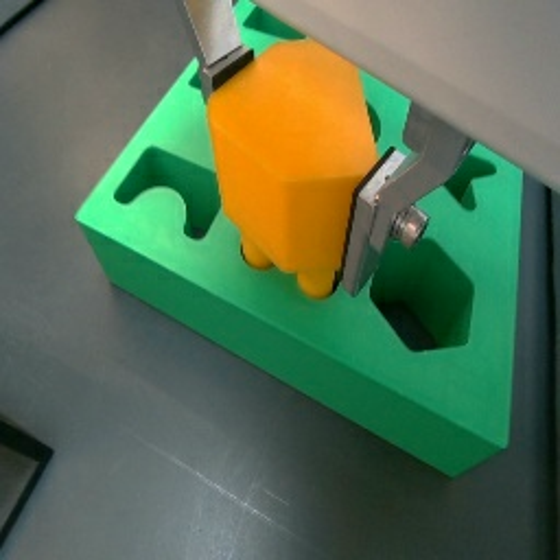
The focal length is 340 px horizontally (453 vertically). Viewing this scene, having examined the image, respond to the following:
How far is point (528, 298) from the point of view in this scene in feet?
0.741

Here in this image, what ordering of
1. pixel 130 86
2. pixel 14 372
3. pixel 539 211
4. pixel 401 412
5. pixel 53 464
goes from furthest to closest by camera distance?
1. pixel 130 86
2. pixel 539 211
3. pixel 14 372
4. pixel 53 464
5. pixel 401 412

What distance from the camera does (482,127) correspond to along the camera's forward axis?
2.61 inches

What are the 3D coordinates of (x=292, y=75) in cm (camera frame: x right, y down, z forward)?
(0.7, -6.1, 13.6)

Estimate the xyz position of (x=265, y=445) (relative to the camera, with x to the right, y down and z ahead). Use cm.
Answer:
(-0.4, 6.9, 18.8)

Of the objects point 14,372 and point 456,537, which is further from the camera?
point 14,372

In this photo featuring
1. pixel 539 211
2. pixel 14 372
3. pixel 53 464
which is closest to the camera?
pixel 53 464

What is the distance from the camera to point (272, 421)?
0.193 meters

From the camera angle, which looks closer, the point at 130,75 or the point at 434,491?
the point at 434,491

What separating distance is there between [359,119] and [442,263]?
0.094 m

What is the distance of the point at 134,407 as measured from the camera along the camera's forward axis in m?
0.197

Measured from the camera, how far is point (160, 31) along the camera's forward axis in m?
0.365

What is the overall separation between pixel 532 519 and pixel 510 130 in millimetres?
179

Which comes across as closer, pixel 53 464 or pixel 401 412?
pixel 401 412

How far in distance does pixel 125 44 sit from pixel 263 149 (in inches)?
12.61

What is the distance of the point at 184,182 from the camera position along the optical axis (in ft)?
0.734

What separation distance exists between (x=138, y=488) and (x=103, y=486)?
19 mm

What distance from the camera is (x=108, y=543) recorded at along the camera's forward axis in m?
0.169

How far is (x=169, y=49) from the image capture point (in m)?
0.350

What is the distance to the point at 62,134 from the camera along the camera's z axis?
0.297m

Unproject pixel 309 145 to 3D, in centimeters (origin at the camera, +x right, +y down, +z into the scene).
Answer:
(1.2, -3.5, 11.8)

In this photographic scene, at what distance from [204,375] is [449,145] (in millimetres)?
162

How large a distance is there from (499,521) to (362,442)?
0.072 m
